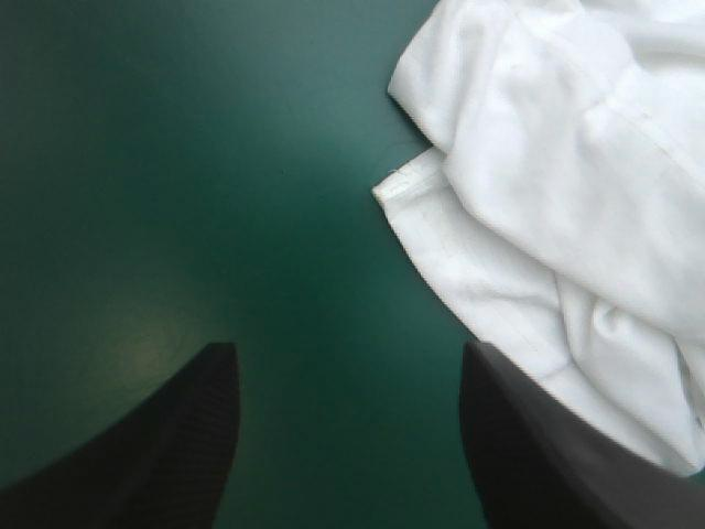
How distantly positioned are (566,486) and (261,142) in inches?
8.28

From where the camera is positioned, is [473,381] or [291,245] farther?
[291,245]

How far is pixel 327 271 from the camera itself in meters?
0.259

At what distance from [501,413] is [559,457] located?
1.8cm

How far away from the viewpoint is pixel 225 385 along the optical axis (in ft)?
0.349

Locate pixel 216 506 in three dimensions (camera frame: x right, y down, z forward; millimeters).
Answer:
(-25, 52, 106)

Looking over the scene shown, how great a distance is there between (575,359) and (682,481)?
0.202 meters

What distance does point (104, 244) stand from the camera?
257 millimetres

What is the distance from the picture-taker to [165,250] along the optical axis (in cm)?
25.7

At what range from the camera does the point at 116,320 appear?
0.857 feet

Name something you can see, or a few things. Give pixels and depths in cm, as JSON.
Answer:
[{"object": "T-shirt", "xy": [551, 187], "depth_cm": 23.2}]

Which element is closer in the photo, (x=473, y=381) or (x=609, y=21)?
(x=473, y=381)

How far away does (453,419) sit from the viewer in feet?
0.874

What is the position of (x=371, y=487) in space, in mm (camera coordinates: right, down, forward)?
(12, 123, 270)

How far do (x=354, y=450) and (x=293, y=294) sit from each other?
0.083m

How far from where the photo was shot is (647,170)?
0.221m

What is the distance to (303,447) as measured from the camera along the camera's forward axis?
26.8 centimetres
